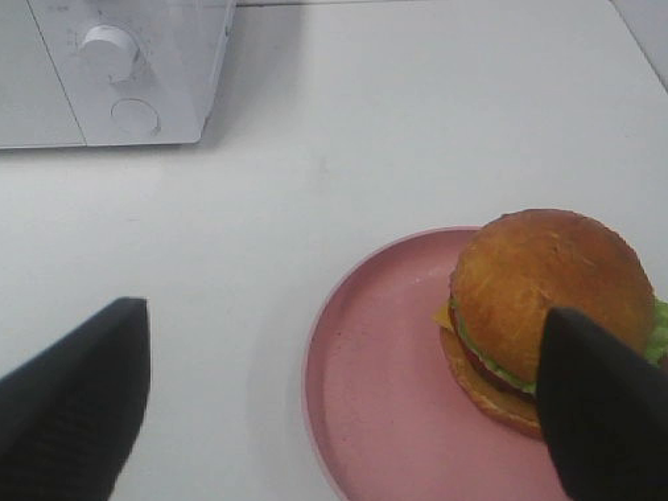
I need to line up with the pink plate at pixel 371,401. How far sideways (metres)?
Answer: right 0.015 meters
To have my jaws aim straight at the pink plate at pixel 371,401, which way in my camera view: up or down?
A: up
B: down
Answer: B
